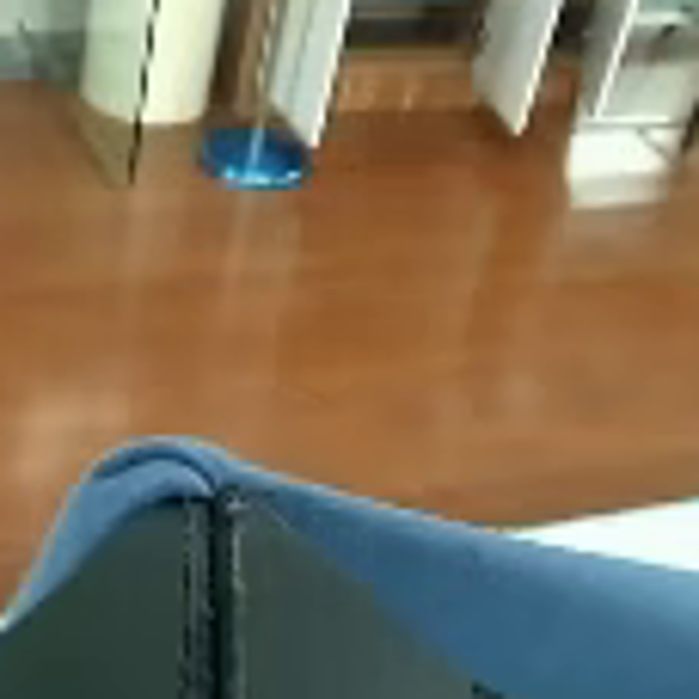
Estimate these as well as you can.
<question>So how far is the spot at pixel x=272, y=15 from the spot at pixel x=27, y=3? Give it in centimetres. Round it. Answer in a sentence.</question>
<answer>A string stretched from the spot at pixel x=272, y=15 to the spot at pixel x=27, y=3 would measure 54 centimetres.</answer>
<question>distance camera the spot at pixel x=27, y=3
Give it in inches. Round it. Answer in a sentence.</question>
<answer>In this image, the depth of the spot at pixel x=27, y=3 is roughly 121 inches.</answer>
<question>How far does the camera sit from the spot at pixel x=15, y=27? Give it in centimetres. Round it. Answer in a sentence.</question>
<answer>The z-distance from the camera to the spot at pixel x=15, y=27 is 310 centimetres.</answer>
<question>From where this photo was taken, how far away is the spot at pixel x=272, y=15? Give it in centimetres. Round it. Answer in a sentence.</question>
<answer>The camera sees the spot at pixel x=272, y=15 at a depth of 298 centimetres.</answer>
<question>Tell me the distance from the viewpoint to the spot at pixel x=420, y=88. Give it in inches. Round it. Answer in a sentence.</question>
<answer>From the viewpoint of this photo, the spot at pixel x=420, y=88 is 127 inches away.</answer>
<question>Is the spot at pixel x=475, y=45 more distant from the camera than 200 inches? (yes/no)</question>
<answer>no</answer>
